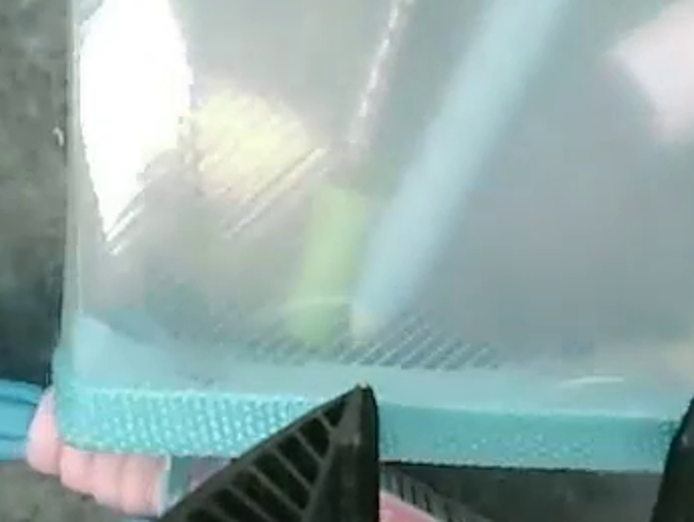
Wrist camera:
The spot at (97, 350) and the spot at (358, 392): which one is nearer to the camera?

the spot at (358, 392)

How far back from the lens is the light blue pen at pixel (496, 99), in inches? Roughly is fine.

6 inches

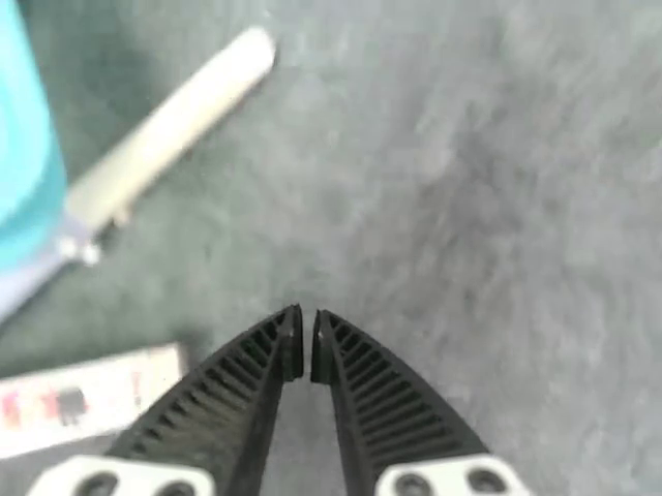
The spot at (243, 164) and the spot at (176, 413): which one is nearer to the camera?

the spot at (176, 413)

How far back from the lens is the eraser box at pixel (83, 398), in inches? Roughly is fine.

4 inches

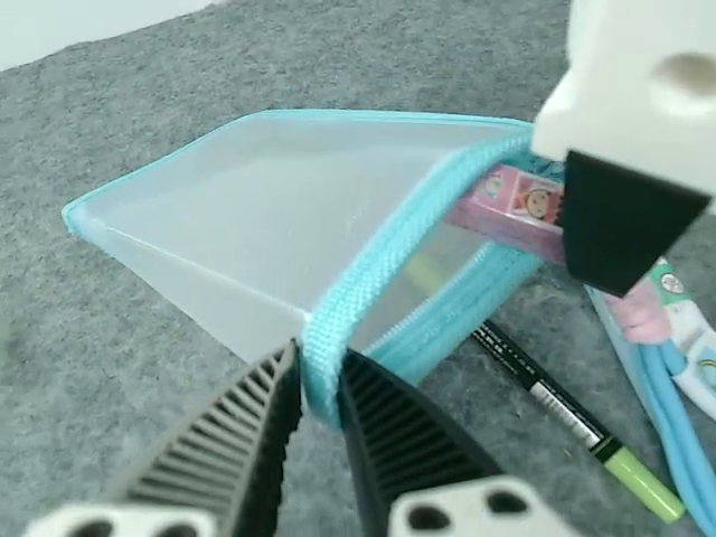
The spot at (708, 261) and the black pen at pixel (565, 417): which one is nearer to the camera?

the black pen at pixel (565, 417)

How far back from the lens is the spot at (36, 283), in inches? Roughly is fine.

10 inches

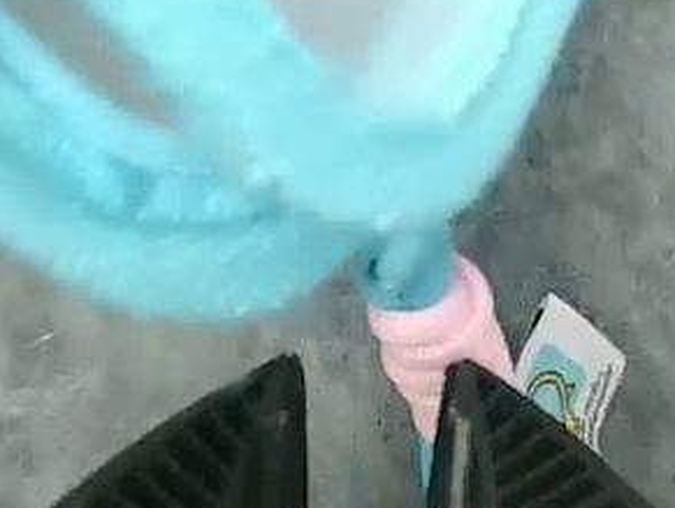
How far back from the lens is the small label at pixel (567, 369), in inches? Roughly is fine.

7 inches

